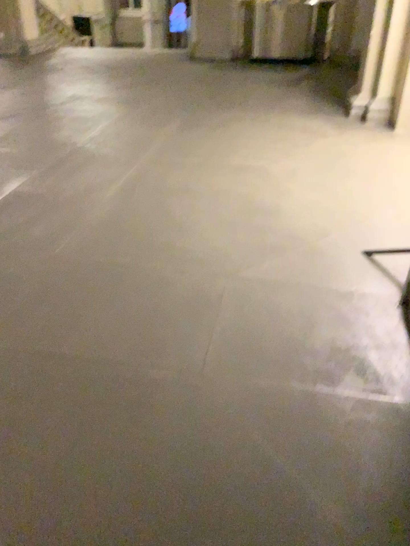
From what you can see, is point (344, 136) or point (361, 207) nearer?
point (361, 207)

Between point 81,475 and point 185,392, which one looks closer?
point 81,475

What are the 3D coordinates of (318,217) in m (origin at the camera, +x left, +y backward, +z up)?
(-0.76, -3.04, 0.33)

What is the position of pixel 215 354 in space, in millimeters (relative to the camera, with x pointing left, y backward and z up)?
(-49, -1927, -368)

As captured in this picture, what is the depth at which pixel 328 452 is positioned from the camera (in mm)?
1521

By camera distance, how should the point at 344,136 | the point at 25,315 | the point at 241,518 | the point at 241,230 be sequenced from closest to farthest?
the point at 241,518, the point at 25,315, the point at 241,230, the point at 344,136

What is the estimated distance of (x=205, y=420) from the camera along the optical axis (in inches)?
64.4

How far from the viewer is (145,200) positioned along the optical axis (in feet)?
10.7

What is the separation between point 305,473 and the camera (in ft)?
4.76

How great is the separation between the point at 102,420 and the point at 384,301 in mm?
1448

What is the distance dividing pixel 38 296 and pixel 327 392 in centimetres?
145

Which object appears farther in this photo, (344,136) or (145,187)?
(344,136)

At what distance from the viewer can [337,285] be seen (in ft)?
7.72

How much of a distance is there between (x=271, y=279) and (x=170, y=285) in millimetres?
529

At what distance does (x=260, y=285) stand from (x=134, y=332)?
27.8 inches

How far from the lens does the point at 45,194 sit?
3.39 meters

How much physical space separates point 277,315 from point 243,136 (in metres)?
2.99

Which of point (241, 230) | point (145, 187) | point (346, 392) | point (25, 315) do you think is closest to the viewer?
point (346, 392)

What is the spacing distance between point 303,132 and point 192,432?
4009mm

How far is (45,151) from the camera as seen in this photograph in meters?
4.27

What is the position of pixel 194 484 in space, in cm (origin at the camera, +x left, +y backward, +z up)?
(3, -142, -68)

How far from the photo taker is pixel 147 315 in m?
2.14

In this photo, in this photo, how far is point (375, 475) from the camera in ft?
4.75
